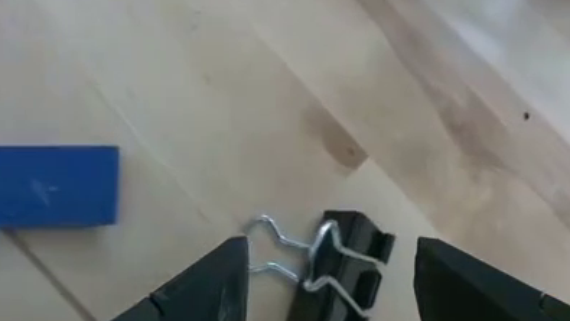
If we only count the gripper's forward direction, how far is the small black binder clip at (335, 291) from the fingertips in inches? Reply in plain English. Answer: About 0.4 in, forward only.
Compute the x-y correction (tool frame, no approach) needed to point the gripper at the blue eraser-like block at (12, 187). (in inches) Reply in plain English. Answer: That's 3.1 in to the left and 0.6 in up.
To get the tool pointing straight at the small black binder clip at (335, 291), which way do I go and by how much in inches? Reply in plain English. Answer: Translate 0.0 in to the left and 0.6 in down.
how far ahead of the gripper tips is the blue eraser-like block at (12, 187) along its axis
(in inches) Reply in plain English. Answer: 0.4 in in the pointing direction.
